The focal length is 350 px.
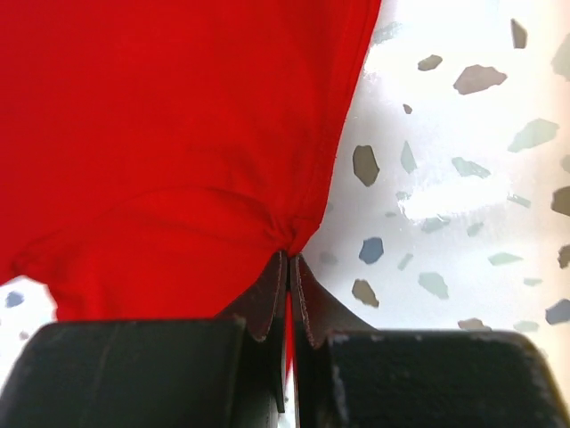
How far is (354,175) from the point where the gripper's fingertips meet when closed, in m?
0.059

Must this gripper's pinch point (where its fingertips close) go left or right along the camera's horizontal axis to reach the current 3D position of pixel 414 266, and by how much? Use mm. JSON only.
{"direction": "right", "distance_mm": 66}

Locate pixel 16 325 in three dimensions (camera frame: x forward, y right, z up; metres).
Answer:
(0.258, -0.206, -0.079)

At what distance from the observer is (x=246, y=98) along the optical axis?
17.1 cm

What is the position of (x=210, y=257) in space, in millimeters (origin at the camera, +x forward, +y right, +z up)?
(198, -46, -21)

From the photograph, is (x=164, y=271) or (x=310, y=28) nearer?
(x=310, y=28)

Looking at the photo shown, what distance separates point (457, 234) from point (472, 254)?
0.043 ft

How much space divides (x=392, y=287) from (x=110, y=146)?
0.172 metres

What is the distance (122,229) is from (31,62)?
100 millimetres

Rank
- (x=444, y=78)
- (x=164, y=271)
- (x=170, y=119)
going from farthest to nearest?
(x=164, y=271), (x=170, y=119), (x=444, y=78)

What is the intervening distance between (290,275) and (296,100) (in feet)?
0.295

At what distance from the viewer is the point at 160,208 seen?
0.194m

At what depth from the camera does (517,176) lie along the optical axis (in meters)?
0.162

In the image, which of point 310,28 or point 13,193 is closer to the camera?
point 310,28

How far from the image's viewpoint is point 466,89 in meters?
0.156

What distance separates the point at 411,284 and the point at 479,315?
0.128ft

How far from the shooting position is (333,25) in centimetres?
15.4

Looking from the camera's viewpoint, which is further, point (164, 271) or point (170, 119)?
point (164, 271)

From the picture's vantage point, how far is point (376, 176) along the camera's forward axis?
17.5cm

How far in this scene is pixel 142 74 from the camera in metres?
0.176

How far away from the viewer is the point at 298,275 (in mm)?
113

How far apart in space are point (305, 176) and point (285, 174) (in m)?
0.010

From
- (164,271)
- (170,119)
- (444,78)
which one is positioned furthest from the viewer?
(164,271)

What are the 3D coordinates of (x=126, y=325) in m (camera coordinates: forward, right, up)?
(0.034, -0.016, -0.010)

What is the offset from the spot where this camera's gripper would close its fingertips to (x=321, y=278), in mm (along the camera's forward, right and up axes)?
(48, 18, -15)

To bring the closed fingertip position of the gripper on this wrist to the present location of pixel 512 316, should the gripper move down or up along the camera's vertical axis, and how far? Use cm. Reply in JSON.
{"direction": "down", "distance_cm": 3.3}

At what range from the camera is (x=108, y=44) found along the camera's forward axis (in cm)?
17.4
